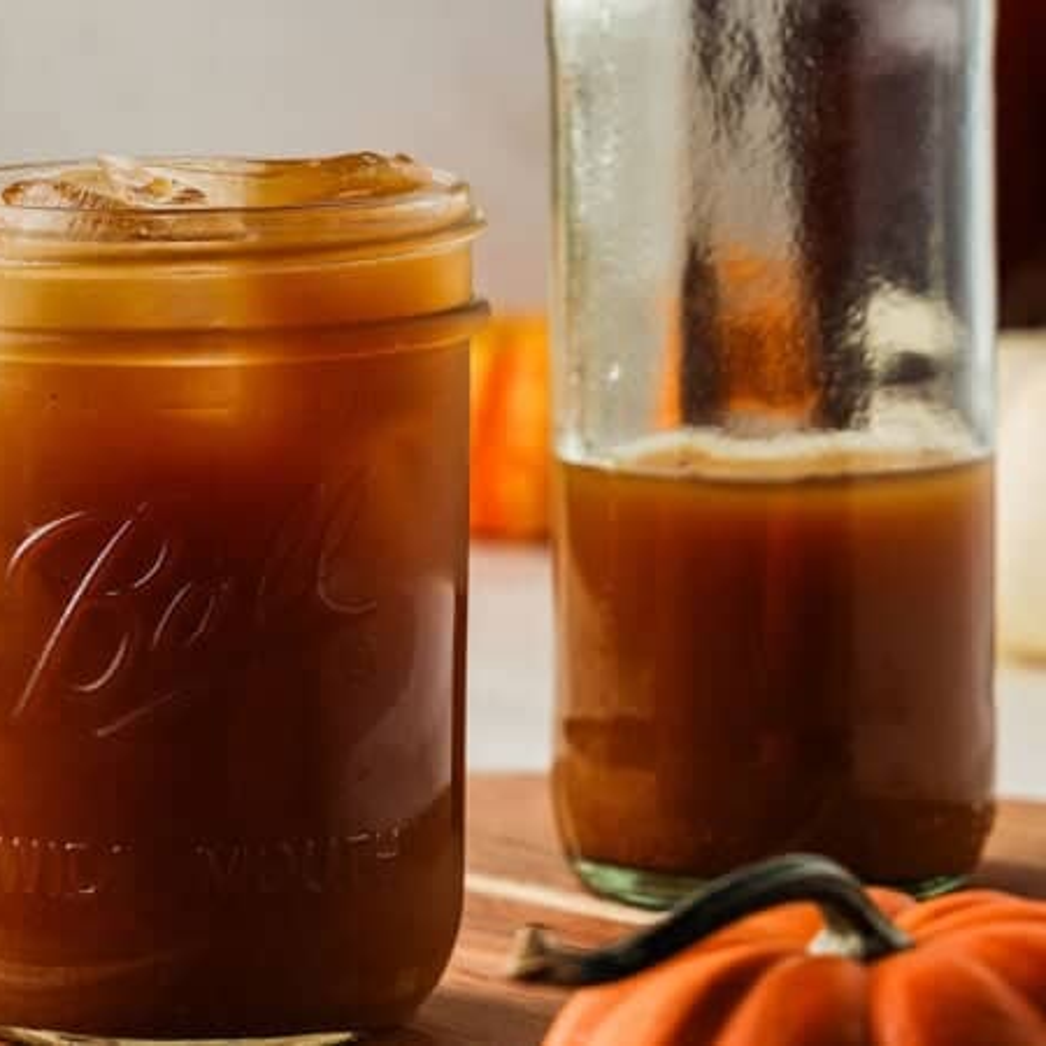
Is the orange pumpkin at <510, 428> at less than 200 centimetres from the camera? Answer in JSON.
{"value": true}
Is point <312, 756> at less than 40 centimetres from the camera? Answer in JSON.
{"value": false}
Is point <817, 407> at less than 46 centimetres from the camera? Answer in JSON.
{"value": false}
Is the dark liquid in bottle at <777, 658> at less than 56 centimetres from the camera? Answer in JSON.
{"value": false}
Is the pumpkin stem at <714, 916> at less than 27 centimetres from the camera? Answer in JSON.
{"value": false}
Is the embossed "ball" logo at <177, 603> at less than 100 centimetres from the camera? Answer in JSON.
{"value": true}
